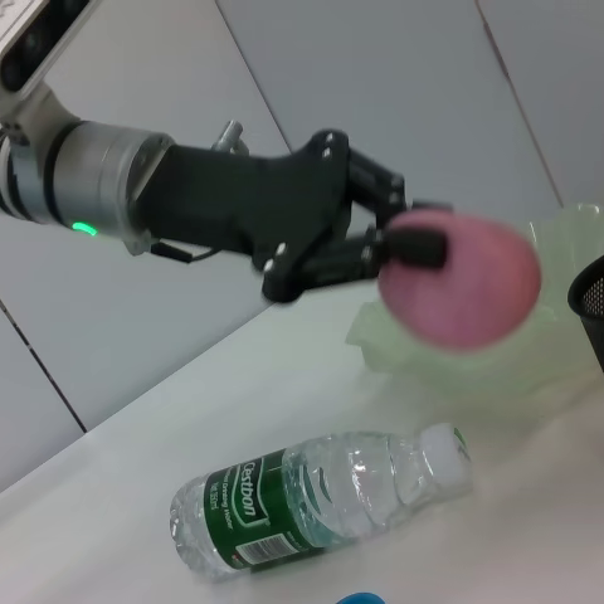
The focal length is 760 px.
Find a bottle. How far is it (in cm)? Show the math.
Location: (336, 490)
Edge pixels: (171, 535), (467, 453)
Span in the image = sqrt((467 - 171)^2 + (535 - 453)^2) = 307 px
Actual span ≈ 18.6 cm
Depth = focal length * actual span / span in the image = 760 * 18.6 / 307 = 46.0 cm
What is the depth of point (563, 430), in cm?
44.1
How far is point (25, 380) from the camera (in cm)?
88.0
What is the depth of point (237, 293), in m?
0.971
